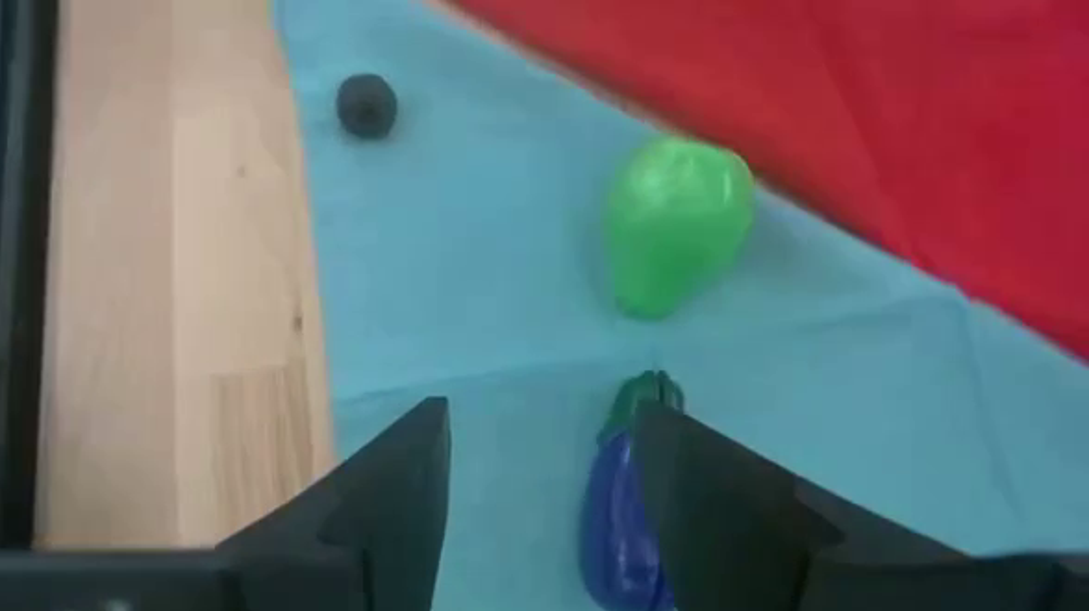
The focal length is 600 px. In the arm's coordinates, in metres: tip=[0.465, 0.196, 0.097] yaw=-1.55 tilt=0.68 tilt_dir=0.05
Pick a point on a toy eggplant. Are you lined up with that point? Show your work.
Toy eggplant: pixel (630, 591)
Spot straight below the gripper: (534, 479)
Offset right in the image ≈ 0.026 m
Offset up in the image ≈ -0.034 m
Image right, in the arm's axes = (cos(yaw), sin(yaw)) = (cos(-1.55), sin(-1.55)) = (0.021, -1.000)
Image up, in the arm's axes = (-sin(yaw), cos(yaw)) = (1.000, 0.021)
Move = offset right × image right + offset up × image up = 0.026 × (0.021, -1.000) + (-0.034) × (1.000, 0.021) = (-0.033, -0.027) m
Goal = tip + move = (0.465, 0.196) + (-0.033, -0.027) = (0.432, 0.169) m
Distance to move = √((-0.033)² + (-0.027)²) = 0.043 m
Lined up (within 0.02 m)? 0.043 ≥ 0.02, so no
